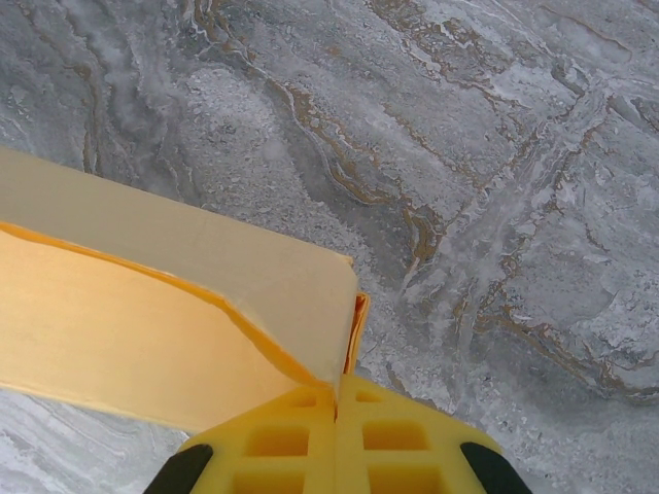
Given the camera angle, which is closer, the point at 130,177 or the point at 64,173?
the point at 64,173

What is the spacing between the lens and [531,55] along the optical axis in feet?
0.835

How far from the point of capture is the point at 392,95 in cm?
23.6

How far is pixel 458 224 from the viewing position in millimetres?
221

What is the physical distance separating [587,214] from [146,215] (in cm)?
23.7

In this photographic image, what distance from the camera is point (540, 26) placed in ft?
0.855

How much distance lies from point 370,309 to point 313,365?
12.7 centimetres

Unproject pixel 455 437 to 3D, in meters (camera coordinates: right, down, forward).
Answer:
(0.020, 0.031, 0.065)

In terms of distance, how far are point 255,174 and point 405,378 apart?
5.12 inches

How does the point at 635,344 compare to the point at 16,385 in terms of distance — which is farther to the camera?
the point at 635,344

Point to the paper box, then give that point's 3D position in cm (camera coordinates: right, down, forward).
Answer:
(154,309), at (-3.7, 1.3, 8.5)

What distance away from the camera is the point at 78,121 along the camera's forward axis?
0.693 feet

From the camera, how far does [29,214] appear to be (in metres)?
0.084

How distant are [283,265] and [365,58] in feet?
0.631

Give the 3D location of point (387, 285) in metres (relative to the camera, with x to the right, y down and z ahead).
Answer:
(0.029, 0.020, 0.208)

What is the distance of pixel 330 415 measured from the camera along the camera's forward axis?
7.3cm

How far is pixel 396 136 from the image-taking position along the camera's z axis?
0.230 meters
